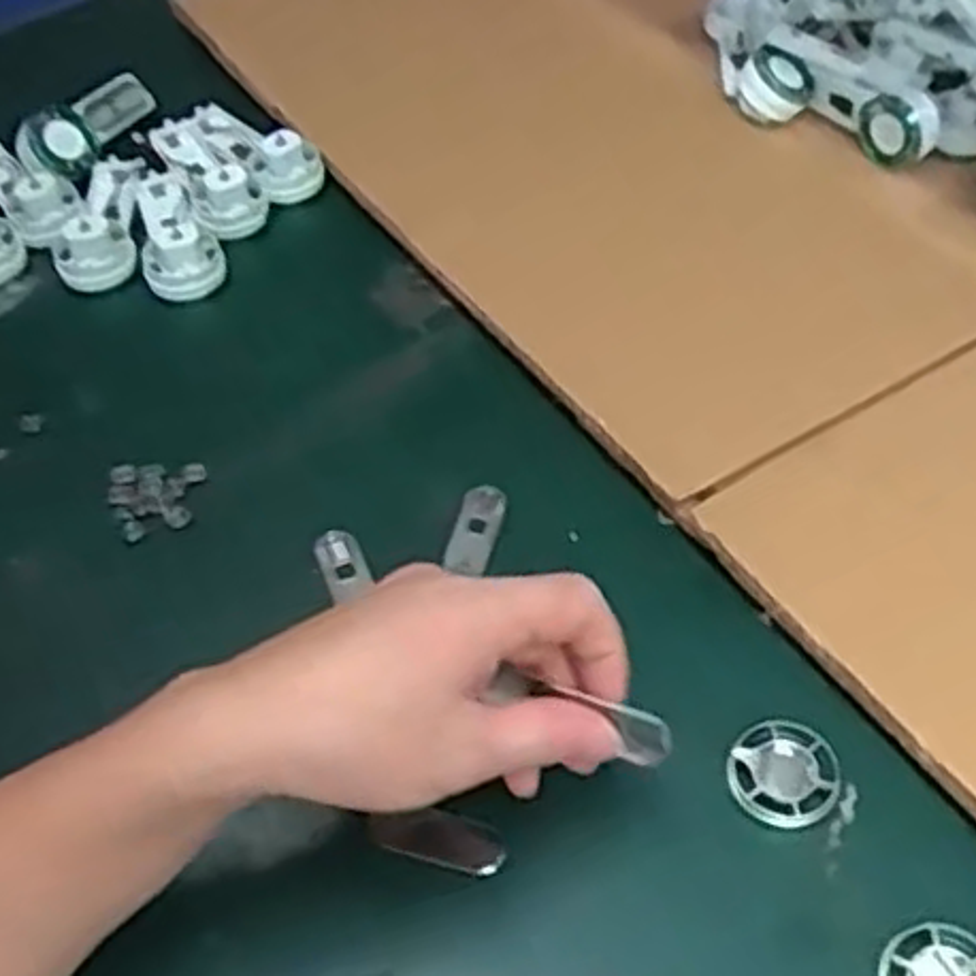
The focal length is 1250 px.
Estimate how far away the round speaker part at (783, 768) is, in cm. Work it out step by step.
Opposite edges: (725, 774), (841, 774)
Real size ~ 4.3 cm
Size in pixels = 841 - 725 = 116 px
Distance from the camera = focal length * real size / size in pixels = 1250 * 4.3 / 116 = 46.3 cm
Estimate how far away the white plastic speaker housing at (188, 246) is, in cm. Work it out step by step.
Opposite edges: (139, 183), (212, 294)
Real size ~ 7.0 cm
Size in pixels = sqrt((212 - 139)**2 + (294 - 183)**2) = 133 px
Distance from the camera = focal length * real size / size in pixels = 1250 * 7.0 / 133 = 65.8 cm
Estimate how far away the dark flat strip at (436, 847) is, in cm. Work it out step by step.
Opposite edges: (368, 817), (506, 858)
Real size ~ 5.1 cm
Size in pixels = sqrt((506 - 368)**2 + (858 - 817)**2) = 144 px
Distance from the camera = focal length * real size / size in pixels = 1250 * 5.1 / 144 = 44.3 cm
